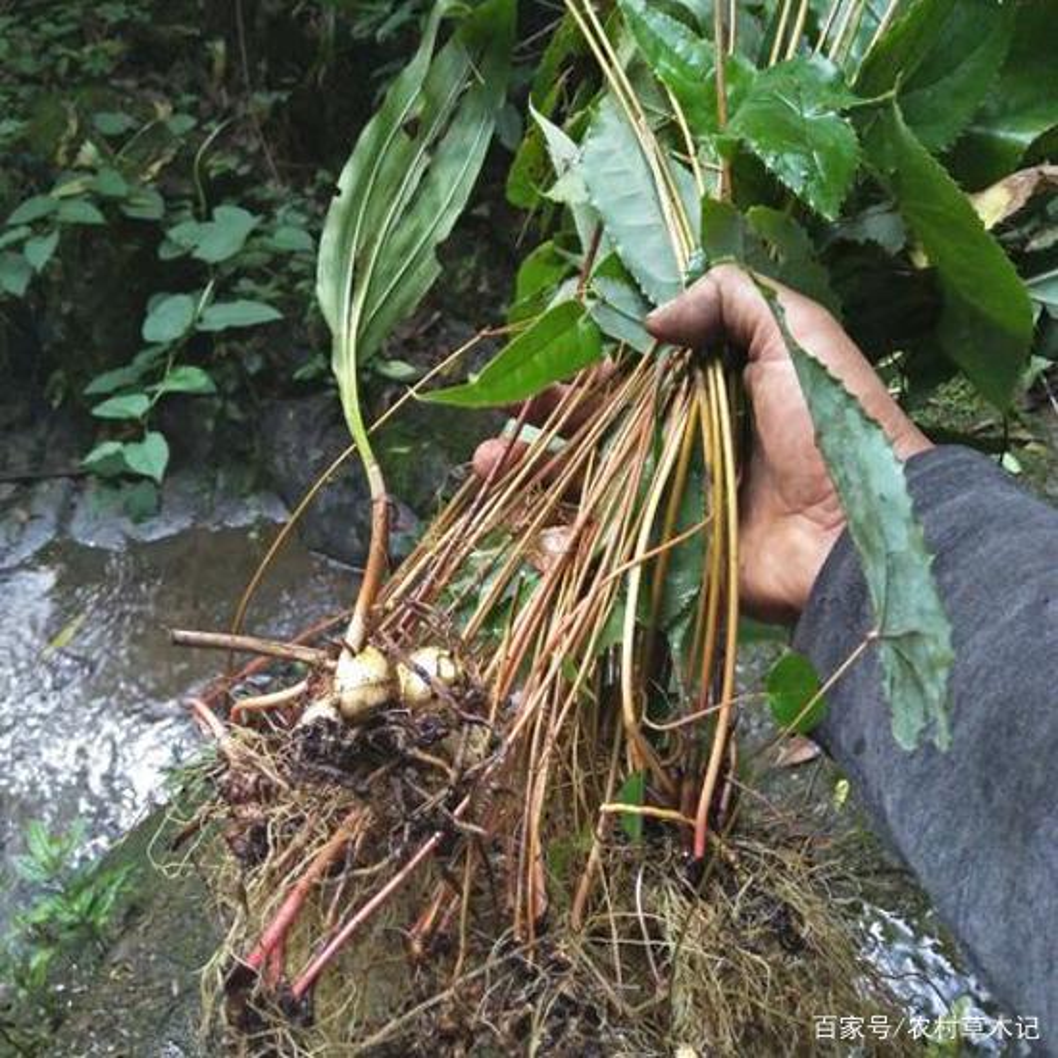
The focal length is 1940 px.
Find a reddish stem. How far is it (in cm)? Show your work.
Position in the image: (302, 891)
Opposite edges: (251, 968), (360, 808)
Span in pixels = √((360 - 251)² + (968 - 808)²) = 194 px
Real span ≈ 6.1 cm
Depth = focal length × real span / span in pixels = 1940 × 6.1 / 194 = 61.0 cm
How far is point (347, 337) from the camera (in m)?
0.768
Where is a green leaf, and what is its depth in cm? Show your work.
Position in the image: (885, 553)
Opposite edges: (774, 302), (943, 745)
Span in pixels = √((943 - 774)² + (745 - 302)²) = 474 px
Real span ≈ 13.8 cm
Depth = focal length × real span / span in pixels = 1940 × 13.8 / 474 = 56.5 cm
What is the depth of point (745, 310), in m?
0.672
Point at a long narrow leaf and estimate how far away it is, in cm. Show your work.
Position in the image: (531, 360)
Opposite edges: (437, 403), (595, 326)
Span in pixels = √((595 - 437)² + (403 - 326)²) = 176 px
Real span ≈ 6.4 cm
Depth = focal length × real span / span in pixels = 1940 × 6.4 / 176 = 70.5 cm
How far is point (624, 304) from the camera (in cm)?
71.8
